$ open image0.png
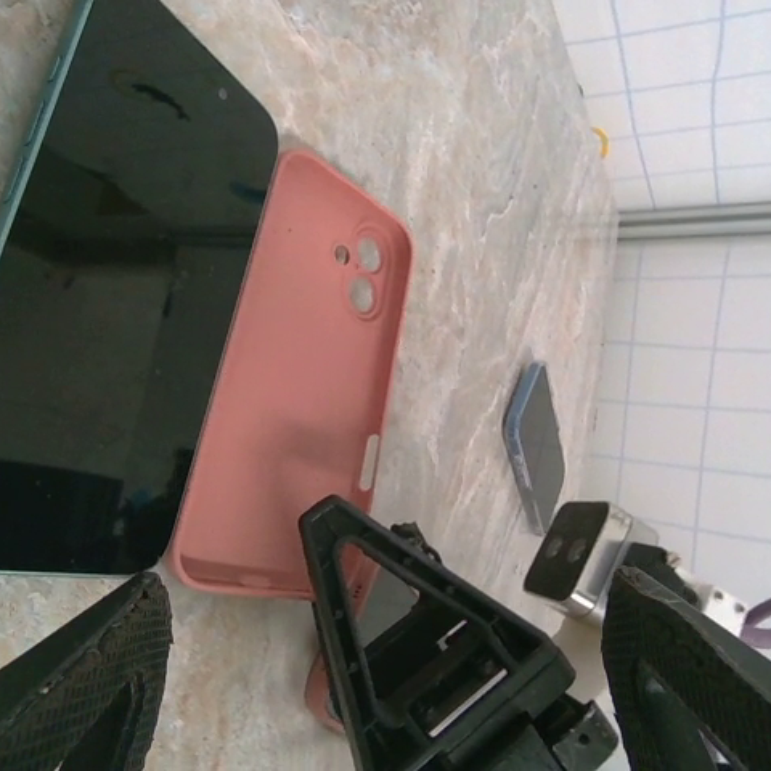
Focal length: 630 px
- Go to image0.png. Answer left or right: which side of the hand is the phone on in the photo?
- left
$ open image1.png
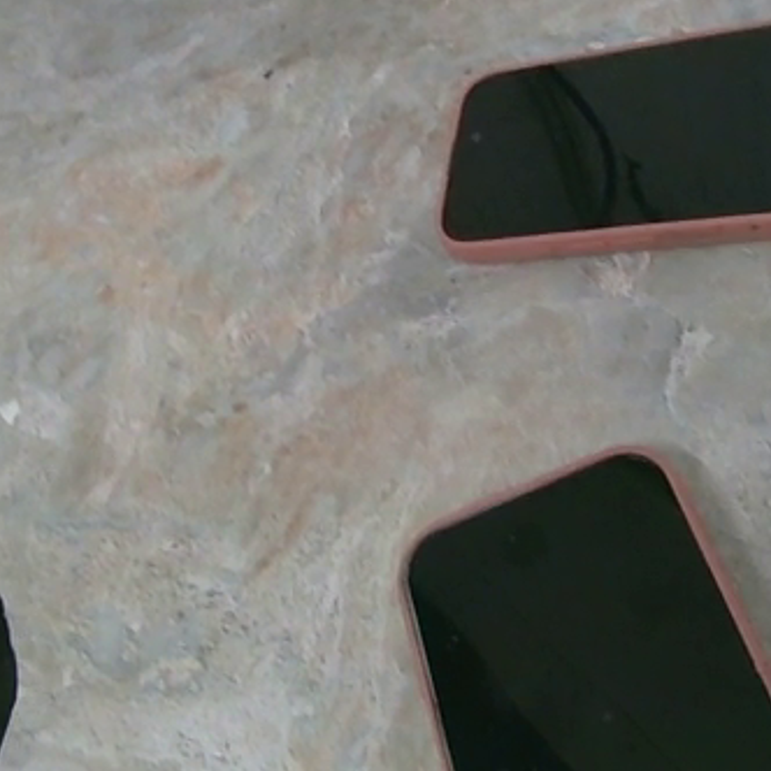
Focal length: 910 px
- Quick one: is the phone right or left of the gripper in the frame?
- right
